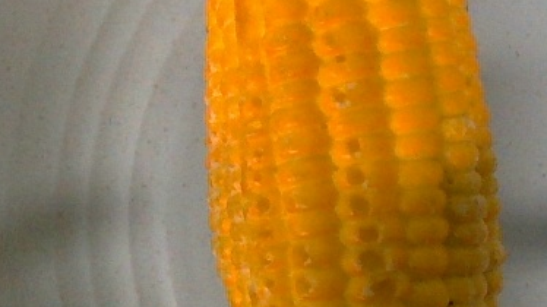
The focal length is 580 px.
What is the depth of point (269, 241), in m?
0.078
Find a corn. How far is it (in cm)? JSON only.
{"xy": [353, 187], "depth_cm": 7.6}
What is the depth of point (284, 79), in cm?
7.9
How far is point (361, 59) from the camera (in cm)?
7.9
